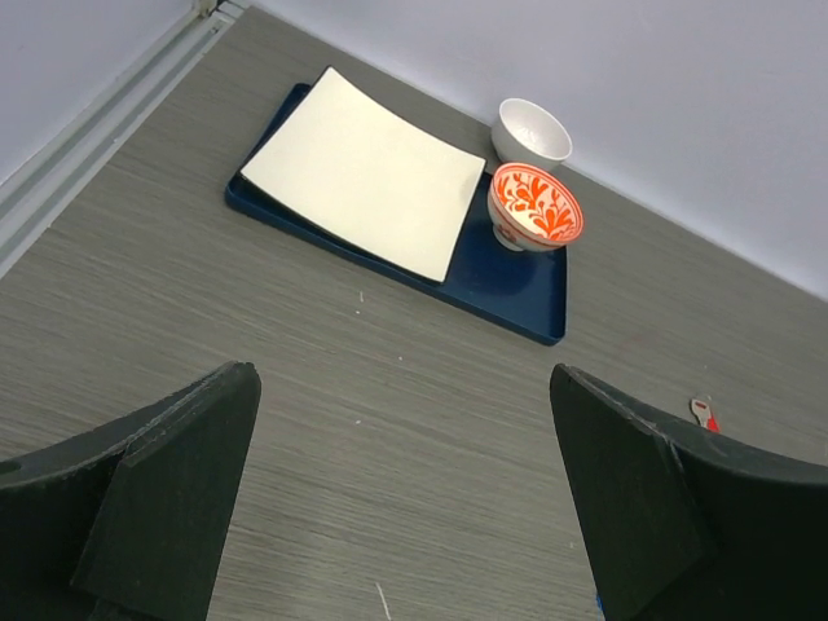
Approach-axis distance from fingertips to the dark blue tray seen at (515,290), please. (in m)
approx. 0.282 meters
State the lateral offset of the dark blue tray with respect to the gripper tips. (in m)
0.112 meters right
